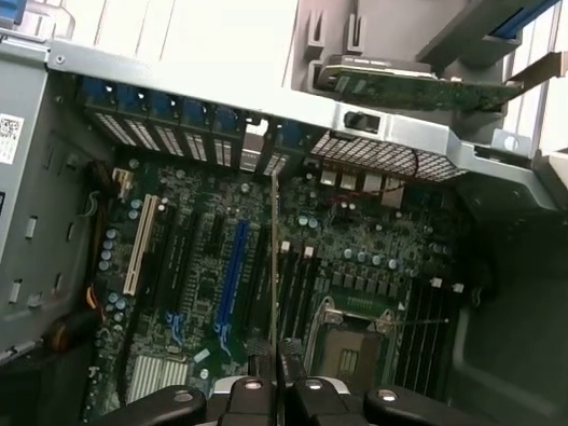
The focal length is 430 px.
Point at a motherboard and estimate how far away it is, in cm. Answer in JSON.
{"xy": [362, 259], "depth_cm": 37.2}
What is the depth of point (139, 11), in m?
0.403
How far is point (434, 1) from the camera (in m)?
0.413
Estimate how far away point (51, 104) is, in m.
0.239
